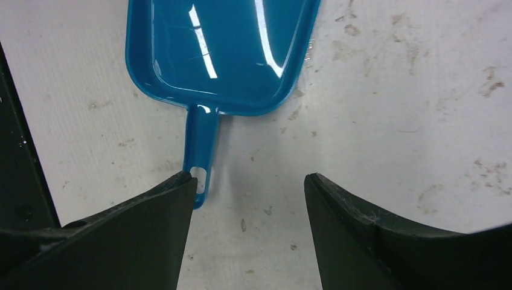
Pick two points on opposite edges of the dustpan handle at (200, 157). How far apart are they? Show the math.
Physical span ~ 2.0 cm
Edges: (184, 155), (212, 159)
Apparent span = sqrt((212 - 184)**2 + (159 - 155)**2) = 28 px
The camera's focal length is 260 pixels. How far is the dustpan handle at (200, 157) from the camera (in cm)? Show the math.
Depth = focal length * physical span / apparent span = 260 * 2.0 / 28 = 18.6 cm
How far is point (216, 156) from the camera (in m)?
0.20
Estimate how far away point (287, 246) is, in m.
0.21
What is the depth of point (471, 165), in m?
0.19
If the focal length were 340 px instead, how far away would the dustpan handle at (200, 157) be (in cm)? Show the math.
Depth = focal length * physical span / apparent span = 340 * 2.0 / 28 = 24.3 cm
